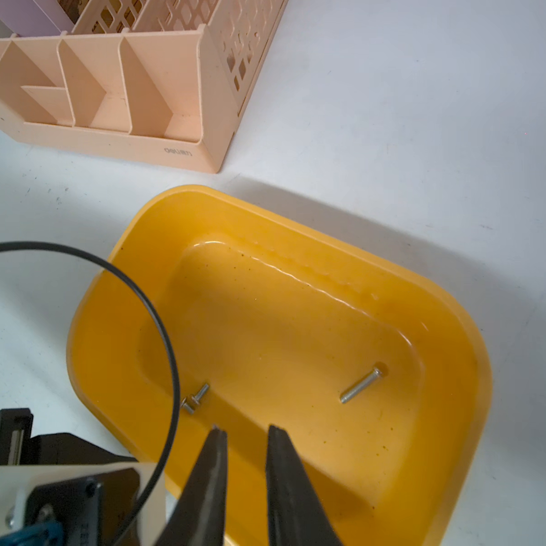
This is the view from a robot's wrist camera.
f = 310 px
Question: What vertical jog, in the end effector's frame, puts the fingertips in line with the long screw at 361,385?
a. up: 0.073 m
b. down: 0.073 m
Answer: b

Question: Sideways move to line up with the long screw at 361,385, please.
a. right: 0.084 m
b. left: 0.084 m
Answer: a

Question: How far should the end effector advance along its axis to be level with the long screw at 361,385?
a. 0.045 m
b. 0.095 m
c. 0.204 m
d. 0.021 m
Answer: b

